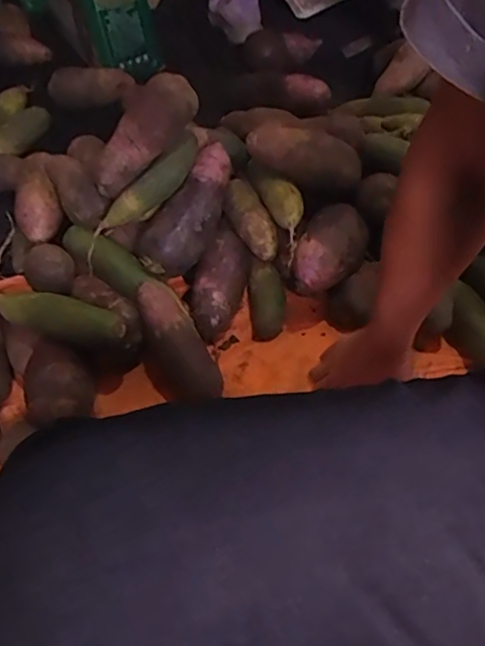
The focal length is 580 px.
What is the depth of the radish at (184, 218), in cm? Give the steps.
Edges: (229, 158), (150, 271)
Physical size ≈ 19.0 cm
Apparent size = sqrt((229 - 150)^2 + (271 - 158)^2) = 138 px
Depth = focal length * physical size / apparent size = 580 * 19.0 / 138 = 79.9 cm
